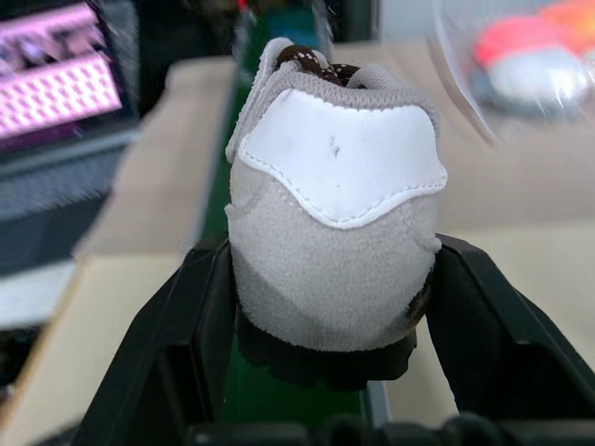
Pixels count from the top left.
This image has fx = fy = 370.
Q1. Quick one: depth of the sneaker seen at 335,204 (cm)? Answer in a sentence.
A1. Looking through the camera, the sneaker seen at 335,204 is about 7.6 centimetres away.

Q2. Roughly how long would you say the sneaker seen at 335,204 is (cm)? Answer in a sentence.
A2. At its longest, the sneaker seen at 335,204 measures roughly 8.4 centimetres.

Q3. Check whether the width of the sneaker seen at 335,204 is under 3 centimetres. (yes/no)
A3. No.

